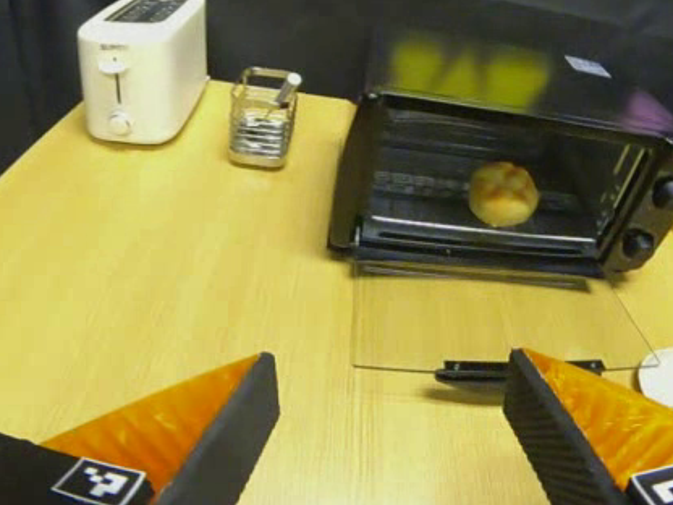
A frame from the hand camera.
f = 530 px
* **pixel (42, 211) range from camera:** 0.47 meters
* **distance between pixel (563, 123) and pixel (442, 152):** 0.19 meters
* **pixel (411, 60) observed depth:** 0.44 meters
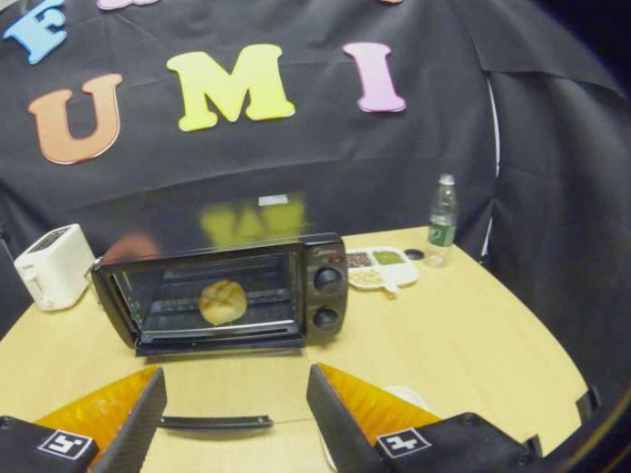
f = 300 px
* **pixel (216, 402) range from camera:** 0.32 meters
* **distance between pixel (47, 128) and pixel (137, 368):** 0.83 meters
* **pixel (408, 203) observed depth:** 0.97 meters
